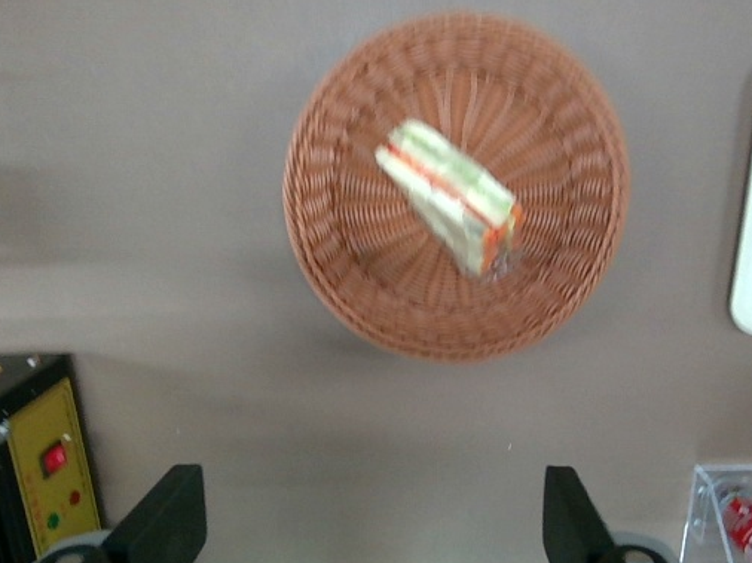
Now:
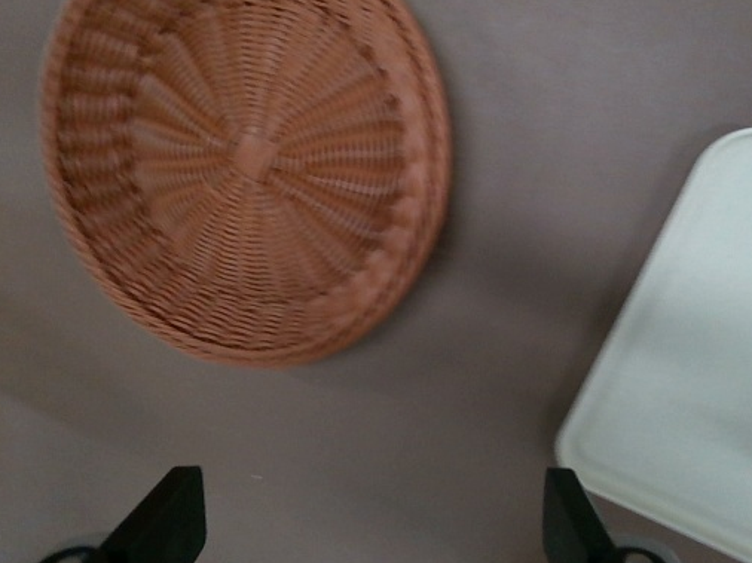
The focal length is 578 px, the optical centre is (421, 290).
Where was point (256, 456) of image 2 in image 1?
[504, 430]
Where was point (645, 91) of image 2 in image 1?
[711, 54]
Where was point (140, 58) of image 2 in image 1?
[335, 159]
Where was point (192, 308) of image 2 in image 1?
[440, 330]
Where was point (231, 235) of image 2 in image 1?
[446, 264]
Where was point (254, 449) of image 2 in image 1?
[501, 424]
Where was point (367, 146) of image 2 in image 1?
[537, 158]
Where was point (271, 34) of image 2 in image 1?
[439, 104]
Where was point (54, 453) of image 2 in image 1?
[323, 514]
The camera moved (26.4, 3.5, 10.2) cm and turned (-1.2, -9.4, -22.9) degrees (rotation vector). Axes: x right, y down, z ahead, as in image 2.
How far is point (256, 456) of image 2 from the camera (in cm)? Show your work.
Same point in image 1: (504, 430)
Lens distortion: small
Corrected for the turn = (504, 430) rotated by (1.2, 9.4, 22.9) degrees = (539, 462)
Shift in x = 539 - 256 = 283 px
Pixels from centre = 539 - 421 = 118 px
Depth = (focal length * move right - pixels from centre * move ahead) / shift = (578 * 26.4 - 118 * 10.2) / 283 = (15259.2 - 1203.6) / 283 = 14055.6 / 283 = 49.7 cm
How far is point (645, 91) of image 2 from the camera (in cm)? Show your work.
Same point in image 1: (711, 54)
Lens distortion: small
Corrected for the turn = (711, 54) rotated by (1.2, 9.4, 22.9) degrees = (927, 180)
Shift in x = 927 - 645 = 282 px
Pixels from centre = 927 - 421 = 506 px
Depth = (focal length * move right - pixels from centre * move ahead) / shift = (578 * 26.4 - 506 * 10.2) / 282 = (15259.2 - 5161.2) / 282 = 10098 / 282 = 35.8 cm
